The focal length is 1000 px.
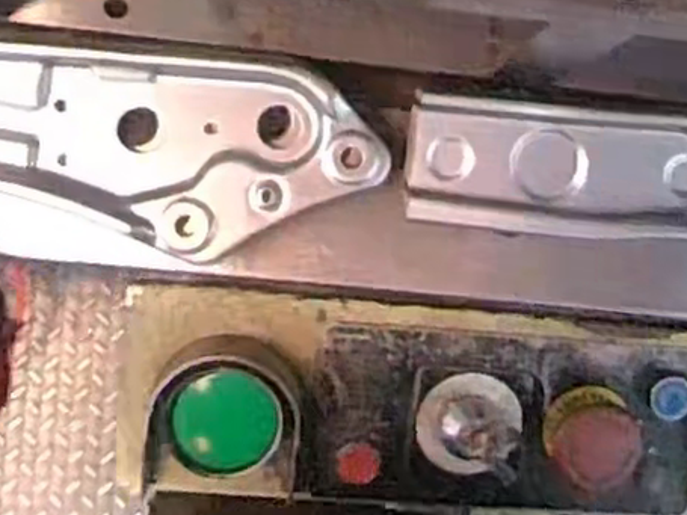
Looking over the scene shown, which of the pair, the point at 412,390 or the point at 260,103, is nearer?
the point at 260,103

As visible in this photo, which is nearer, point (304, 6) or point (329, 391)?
point (304, 6)

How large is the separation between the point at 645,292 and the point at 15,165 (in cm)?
38.4

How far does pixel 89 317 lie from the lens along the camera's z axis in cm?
84.0

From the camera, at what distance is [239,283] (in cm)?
62.9

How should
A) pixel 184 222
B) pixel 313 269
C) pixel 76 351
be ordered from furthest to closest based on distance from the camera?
1. pixel 76 351
2. pixel 313 269
3. pixel 184 222

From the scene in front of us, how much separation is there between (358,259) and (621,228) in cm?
16.3

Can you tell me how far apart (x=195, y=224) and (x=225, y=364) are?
93mm

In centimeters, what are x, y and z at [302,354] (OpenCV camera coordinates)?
(-2.5, 6.0, 63.7)

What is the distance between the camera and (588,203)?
0.581 metres

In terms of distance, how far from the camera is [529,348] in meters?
0.642

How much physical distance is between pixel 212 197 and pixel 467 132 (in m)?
0.150

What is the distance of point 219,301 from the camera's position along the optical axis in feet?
2.070

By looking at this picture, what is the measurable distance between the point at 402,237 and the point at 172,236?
0.144 meters

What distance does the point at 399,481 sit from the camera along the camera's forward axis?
25.88 inches

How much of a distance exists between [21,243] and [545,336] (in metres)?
0.328

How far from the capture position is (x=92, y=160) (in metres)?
0.572

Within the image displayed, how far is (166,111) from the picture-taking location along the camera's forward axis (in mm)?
571

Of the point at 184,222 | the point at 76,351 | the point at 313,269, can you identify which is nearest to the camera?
the point at 184,222

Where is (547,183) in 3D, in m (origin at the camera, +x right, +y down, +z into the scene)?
(0.120, -0.043, 0.580)

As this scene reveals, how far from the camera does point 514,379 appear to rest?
64.7 centimetres

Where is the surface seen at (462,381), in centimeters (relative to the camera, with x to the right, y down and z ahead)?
(7.6, 7.9, 64.0)
